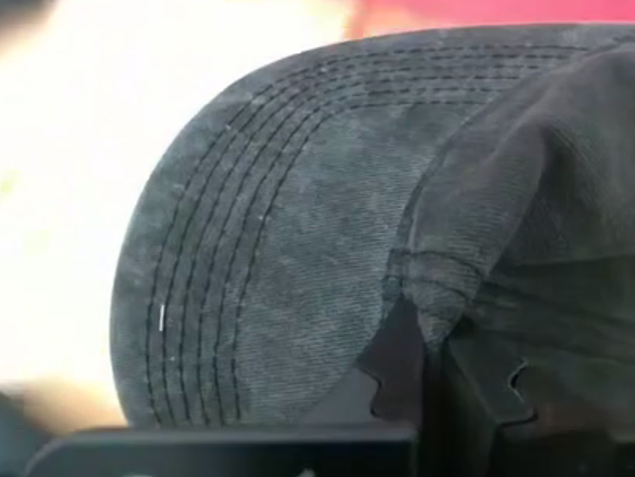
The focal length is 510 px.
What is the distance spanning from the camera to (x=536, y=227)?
112mm

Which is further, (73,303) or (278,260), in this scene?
(73,303)

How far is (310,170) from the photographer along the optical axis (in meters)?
0.141

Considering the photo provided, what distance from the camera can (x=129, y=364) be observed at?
0.467ft

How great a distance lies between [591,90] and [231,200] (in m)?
0.096

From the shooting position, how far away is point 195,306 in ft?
0.469

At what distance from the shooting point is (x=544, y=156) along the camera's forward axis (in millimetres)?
107

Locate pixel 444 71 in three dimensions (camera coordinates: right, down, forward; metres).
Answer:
(0.036, -0.047, 0.140)

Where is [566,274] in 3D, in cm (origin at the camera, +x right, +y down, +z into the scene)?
(6.1, 0.9, 11.9)

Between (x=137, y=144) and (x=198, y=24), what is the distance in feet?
0.260

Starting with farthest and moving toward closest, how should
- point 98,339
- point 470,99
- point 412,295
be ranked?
point 98,339
point 470,99
point 412,295

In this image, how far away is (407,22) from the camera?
26.9 centimetres

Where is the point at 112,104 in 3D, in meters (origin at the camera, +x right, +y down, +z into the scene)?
(-0.124, -0.081, 0.327)

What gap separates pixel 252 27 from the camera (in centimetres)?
29.7

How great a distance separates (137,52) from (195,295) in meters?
0.236

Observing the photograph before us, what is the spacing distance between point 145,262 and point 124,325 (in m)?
0.018

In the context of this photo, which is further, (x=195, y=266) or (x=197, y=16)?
(x=197, y=16)

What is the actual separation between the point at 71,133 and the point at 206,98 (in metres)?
0.094

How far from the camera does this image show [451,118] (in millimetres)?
133

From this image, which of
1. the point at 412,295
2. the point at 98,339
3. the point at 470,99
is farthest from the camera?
the point at 98,339

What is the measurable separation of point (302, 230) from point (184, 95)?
205 millimetres

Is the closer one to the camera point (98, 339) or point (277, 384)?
point (277, 384)

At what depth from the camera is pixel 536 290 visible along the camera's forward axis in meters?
0.118
